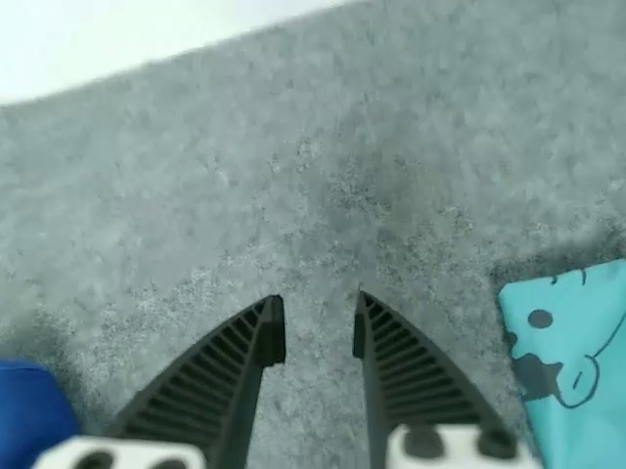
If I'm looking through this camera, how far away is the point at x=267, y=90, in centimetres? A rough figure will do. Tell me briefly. The point at x=267, y=90 is at a depth of 29 centimeters.
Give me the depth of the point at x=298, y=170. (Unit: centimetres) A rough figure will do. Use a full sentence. The picture puts the point at x=298, y=170 at a depth of 28 centimeters.
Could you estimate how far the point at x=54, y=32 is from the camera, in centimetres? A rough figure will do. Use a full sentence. Seen from the camera, the point at x=54, y=32 lies at a depth of 27 centimeters.
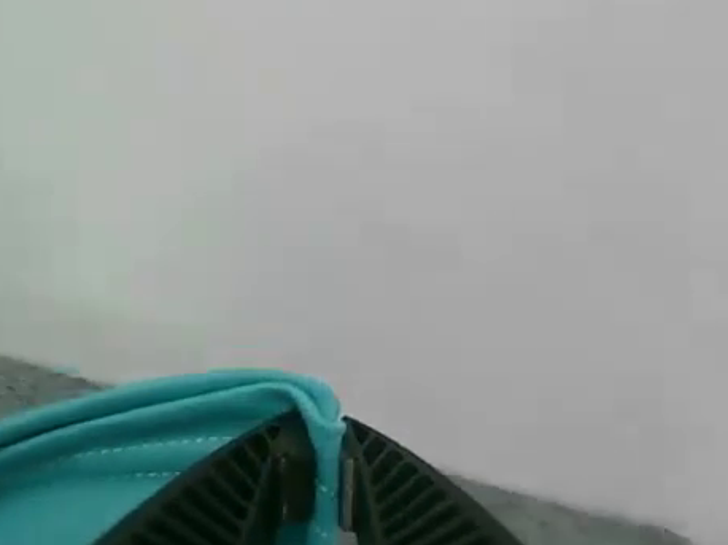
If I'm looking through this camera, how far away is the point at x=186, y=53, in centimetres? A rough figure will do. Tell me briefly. The point at x=186, y=53 is at a depth of 40 centimeters.
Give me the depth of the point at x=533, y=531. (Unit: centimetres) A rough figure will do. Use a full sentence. The picture puts the point at x=533, y=531 at a depth of 55 centimeters.
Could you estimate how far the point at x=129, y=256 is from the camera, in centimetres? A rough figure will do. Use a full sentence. Seen from the camera, the point at x=129, y=256 lies at a depth of 48 centimeters.
